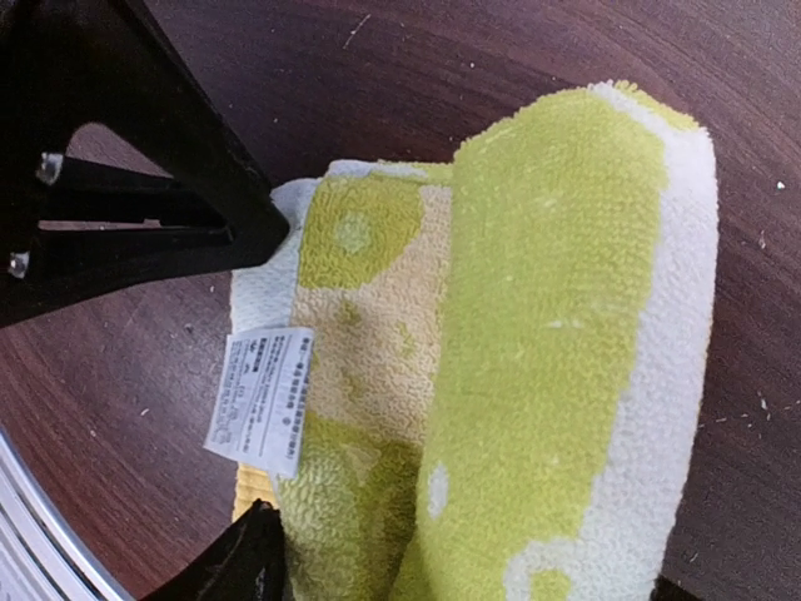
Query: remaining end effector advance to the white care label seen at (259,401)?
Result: approx. 12 mm
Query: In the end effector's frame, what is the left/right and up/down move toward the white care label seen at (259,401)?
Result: left 36 mm, then up 28 mm
